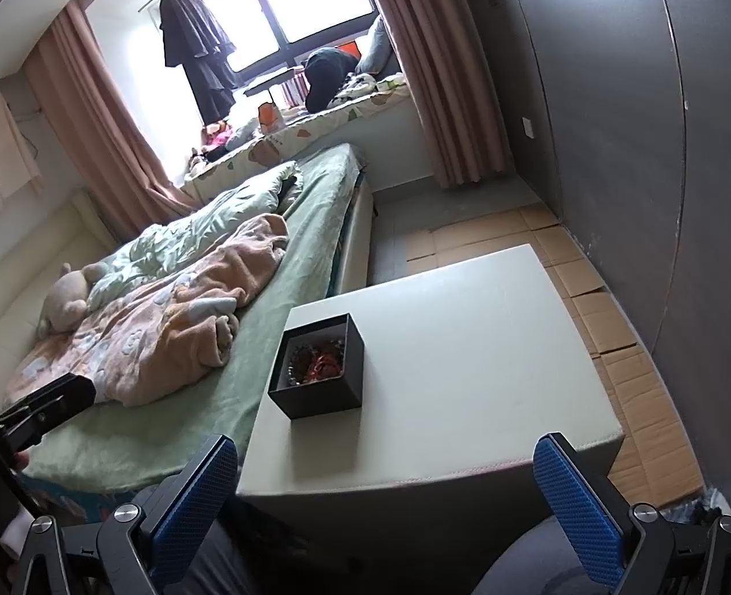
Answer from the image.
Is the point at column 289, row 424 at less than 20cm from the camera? No
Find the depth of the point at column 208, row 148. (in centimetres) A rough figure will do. 232cm
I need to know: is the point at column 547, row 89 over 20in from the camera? Yes
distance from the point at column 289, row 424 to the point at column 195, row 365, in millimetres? 257mm
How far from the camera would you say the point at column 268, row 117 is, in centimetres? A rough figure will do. 185cm
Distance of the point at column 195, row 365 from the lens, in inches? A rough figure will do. 23in
